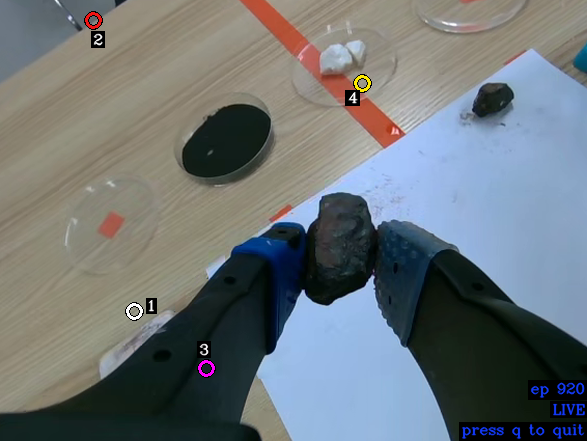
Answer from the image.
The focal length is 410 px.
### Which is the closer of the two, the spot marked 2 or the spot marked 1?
The spot marked 1

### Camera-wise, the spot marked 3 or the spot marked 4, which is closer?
The spot marked 3

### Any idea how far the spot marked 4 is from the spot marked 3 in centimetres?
31.2 centimeters

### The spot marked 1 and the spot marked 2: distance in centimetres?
100.3 centimeters

